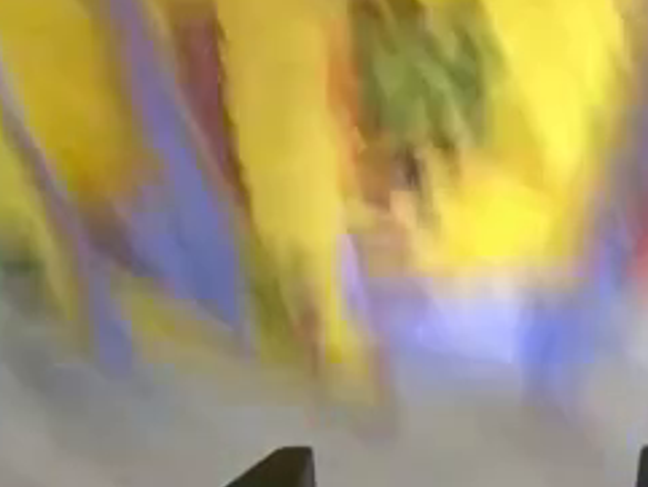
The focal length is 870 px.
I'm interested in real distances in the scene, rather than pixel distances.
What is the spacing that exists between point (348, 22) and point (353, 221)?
34mm

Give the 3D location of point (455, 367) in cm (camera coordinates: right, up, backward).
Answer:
(2.5, -2.3, -16.2)

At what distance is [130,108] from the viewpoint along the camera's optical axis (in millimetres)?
139

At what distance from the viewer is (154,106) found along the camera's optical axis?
0.138 m

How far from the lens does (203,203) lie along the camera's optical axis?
147mm

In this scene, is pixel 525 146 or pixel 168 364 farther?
pixel 168 364

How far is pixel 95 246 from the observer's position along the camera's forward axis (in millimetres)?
156

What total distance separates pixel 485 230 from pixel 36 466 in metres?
0.117

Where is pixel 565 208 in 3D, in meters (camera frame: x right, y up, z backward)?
(0.039, 0.006, -0.138)

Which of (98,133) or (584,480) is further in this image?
(584,480)

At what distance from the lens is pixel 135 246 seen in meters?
0.155

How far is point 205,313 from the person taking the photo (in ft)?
0.533

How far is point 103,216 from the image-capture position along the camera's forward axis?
15.2cm

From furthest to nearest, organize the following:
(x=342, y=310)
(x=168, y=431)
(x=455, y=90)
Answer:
1. (x=168, y=431)
2. (x=342, y=310)
3. (x=455, y=90)

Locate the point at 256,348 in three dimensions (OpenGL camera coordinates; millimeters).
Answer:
(-12, -20, -166)

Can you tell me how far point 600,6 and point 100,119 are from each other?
2.99 inches

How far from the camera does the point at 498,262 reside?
5.75 inches

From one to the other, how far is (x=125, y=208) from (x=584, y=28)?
79 mm

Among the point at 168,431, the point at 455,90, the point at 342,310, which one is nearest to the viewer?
the point at 455,90

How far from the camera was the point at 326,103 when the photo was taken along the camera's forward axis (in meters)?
0.133

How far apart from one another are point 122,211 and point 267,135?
0.030m
